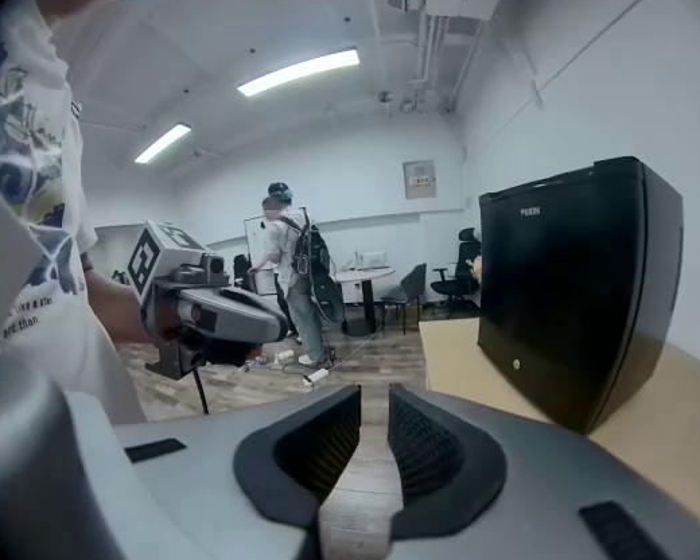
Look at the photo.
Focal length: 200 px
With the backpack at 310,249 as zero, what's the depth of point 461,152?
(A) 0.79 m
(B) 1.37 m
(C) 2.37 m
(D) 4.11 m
A
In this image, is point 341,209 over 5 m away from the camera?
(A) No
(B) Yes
A
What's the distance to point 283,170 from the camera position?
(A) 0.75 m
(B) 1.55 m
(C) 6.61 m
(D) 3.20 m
D
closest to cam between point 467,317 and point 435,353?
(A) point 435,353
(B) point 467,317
A
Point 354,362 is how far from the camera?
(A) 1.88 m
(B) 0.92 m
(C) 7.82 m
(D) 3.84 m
A
